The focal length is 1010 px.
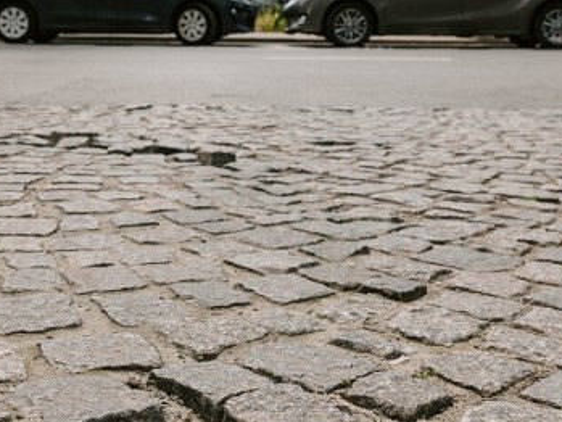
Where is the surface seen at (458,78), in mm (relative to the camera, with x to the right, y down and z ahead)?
(1906, -1440, 11106)

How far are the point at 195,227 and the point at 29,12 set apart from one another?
12.9m

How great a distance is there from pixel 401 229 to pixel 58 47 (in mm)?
11777

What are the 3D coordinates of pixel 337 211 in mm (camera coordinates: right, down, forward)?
(243, 3, 4452)

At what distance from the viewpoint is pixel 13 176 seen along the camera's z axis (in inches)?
199

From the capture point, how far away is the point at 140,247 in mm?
3676

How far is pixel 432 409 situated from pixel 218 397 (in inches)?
18.9

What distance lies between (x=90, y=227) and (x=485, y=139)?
3.59m

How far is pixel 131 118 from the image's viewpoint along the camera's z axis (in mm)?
7377

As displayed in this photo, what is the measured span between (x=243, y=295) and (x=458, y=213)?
165 centimetres

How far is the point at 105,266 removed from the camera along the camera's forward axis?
3.39 metres

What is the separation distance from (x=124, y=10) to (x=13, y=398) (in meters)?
14.2

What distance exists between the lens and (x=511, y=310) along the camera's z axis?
3.09 m

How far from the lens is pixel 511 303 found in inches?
125

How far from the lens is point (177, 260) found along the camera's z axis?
3516 millimetres

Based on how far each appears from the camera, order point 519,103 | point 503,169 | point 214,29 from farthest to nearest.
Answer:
point 214,29
point 519,103
point 503,169

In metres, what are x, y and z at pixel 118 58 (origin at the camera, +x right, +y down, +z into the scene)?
(-2.11, -1.97, 12.93)

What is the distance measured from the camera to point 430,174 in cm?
545

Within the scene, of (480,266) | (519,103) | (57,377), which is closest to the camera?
(57,377)

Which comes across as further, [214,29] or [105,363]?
[214,29]

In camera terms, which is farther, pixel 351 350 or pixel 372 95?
pixel 372 95

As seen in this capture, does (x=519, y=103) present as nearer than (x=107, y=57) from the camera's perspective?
Yes

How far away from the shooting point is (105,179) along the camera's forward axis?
5038 mm
